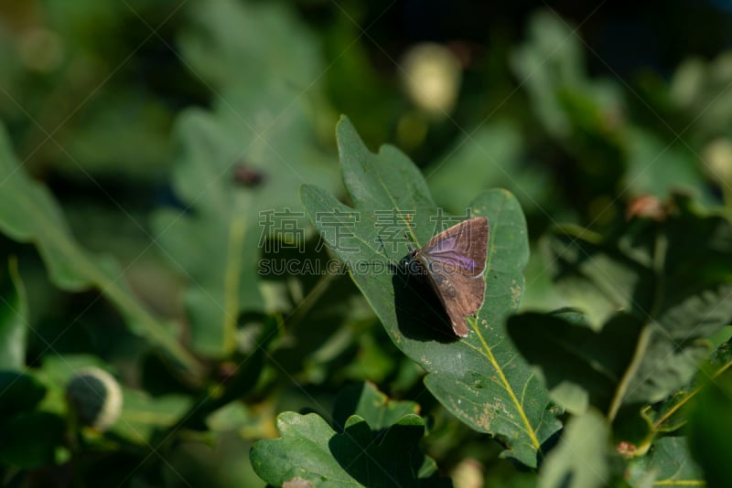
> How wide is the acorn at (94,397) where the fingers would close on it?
13 mm
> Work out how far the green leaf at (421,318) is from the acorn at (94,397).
92 mm
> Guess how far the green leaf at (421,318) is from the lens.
216 mm
